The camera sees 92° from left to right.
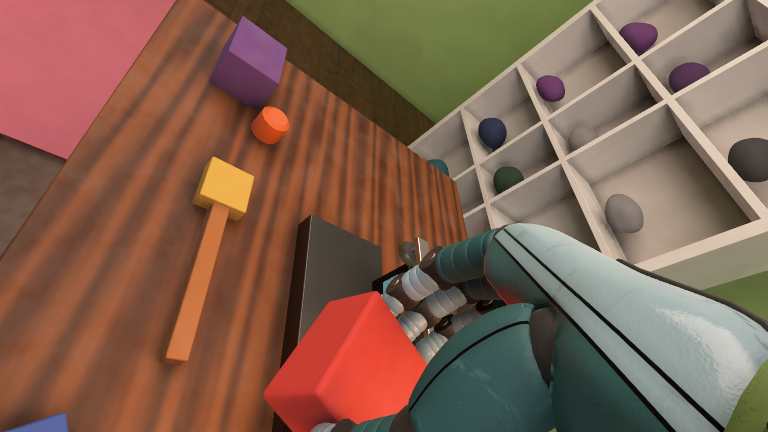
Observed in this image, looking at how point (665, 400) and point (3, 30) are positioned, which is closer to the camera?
point (665, 400)

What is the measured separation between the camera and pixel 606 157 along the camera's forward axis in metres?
1.541

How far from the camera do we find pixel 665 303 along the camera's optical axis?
6.0 cm

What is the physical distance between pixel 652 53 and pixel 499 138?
2.426ft

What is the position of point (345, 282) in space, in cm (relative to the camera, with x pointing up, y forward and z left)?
(-8.0, 44.4, 4.6)

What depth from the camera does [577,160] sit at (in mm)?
1549

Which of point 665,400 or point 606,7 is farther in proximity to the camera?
point 606,7

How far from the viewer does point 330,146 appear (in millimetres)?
605

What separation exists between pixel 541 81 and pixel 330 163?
1664 millimetres

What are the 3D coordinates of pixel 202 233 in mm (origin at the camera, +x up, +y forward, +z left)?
(-17, 365, 179)

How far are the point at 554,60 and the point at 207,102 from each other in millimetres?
2022

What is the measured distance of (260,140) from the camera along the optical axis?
0.499 m

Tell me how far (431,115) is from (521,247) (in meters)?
3.041

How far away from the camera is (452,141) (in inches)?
95.19

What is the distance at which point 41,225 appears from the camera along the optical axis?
289mm

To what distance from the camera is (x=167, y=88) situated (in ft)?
1.420

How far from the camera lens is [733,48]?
1.453 m

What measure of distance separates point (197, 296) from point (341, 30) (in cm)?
247.3

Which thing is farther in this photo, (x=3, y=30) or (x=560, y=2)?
(x=560, y=2)

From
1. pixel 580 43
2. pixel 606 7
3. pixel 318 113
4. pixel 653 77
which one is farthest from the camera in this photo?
pixel 580 43

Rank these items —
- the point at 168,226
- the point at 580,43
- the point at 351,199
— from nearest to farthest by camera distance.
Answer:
the point at 168,226, the point at 351,199, the point at 580,43

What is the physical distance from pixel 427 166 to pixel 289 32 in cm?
173.4

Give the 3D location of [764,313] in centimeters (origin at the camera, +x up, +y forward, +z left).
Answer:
(-36.0, 136.5, -140.4)
